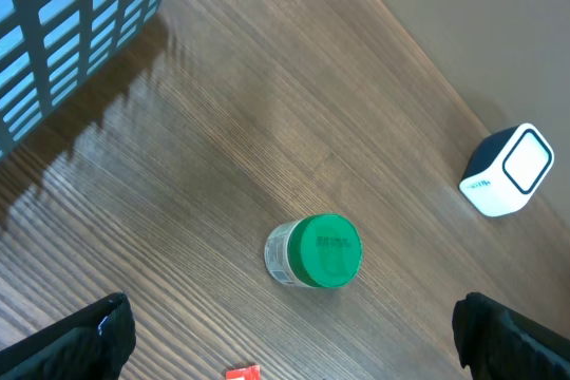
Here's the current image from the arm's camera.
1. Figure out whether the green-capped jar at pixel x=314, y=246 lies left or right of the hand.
Right.
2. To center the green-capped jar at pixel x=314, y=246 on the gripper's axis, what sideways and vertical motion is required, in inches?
Right by 0.5 in; down by 4.0 in.
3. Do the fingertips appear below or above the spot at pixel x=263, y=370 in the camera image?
Above.
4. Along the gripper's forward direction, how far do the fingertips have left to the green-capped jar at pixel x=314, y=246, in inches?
6.8 in.
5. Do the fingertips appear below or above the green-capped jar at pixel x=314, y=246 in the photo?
Below.
